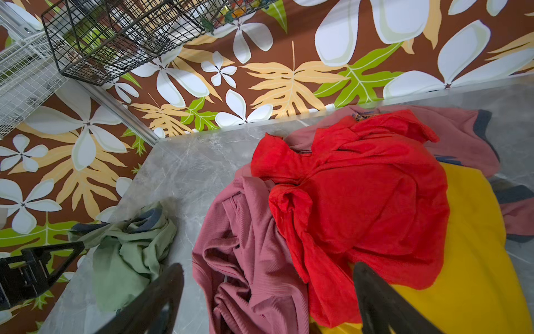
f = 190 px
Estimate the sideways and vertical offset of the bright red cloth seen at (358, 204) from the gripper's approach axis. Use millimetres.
In gripper coordinates, pointing the fingers straight at the bright red cloth seen at (358, 204) calls for a shift of 116 mm to the right and 56 mm down.
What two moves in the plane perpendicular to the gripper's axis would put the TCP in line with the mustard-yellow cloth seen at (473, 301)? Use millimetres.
Move 221 mm to the right and 121 mm down.
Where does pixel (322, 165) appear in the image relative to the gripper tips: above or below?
Pixel (322, 165) appears above the gripper tips in the image.
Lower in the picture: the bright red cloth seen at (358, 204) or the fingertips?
In the picture, the fingertips appear lower than the bright red cloth seen at (358, 204).
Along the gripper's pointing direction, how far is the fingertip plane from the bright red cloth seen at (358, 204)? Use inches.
Roughly 4.9 in.
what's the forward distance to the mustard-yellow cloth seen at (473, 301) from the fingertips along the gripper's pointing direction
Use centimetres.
That'd be 5.3 cm.
